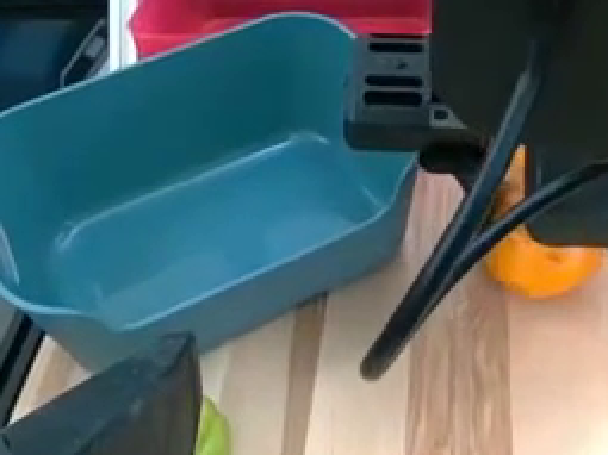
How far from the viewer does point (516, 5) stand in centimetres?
17.0

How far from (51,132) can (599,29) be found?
1.030 feet

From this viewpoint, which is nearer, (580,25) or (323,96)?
(580,25)

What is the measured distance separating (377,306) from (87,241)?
16.8 centimetres

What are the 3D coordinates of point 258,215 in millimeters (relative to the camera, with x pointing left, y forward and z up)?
(24, 434, 6)

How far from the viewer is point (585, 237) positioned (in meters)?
0.236

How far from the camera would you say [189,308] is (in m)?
0.338

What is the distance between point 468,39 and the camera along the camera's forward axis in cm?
18.1

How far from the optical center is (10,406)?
378 millimetres

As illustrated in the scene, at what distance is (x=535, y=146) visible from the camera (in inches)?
7.57

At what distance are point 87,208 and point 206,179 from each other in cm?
6.9

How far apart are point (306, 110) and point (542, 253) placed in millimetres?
179

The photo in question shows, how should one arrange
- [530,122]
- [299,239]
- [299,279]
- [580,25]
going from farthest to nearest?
[299,239], [299,279], [530,122], [580,25]

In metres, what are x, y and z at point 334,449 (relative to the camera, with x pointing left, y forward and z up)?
(-0.014, 0.339, -0.098)

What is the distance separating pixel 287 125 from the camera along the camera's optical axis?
464mm

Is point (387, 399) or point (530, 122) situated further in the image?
point (387, 399)

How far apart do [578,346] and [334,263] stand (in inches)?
4.82

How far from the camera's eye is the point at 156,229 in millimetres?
436

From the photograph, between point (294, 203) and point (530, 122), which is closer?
point (530, 122)

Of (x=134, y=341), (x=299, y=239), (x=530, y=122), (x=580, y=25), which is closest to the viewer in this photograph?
(x=580, y=25)

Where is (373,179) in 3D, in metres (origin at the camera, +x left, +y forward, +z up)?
(-0.039, 0.429, 0.026)

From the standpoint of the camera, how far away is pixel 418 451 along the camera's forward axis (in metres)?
0.333

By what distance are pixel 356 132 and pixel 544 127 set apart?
4.36 inches
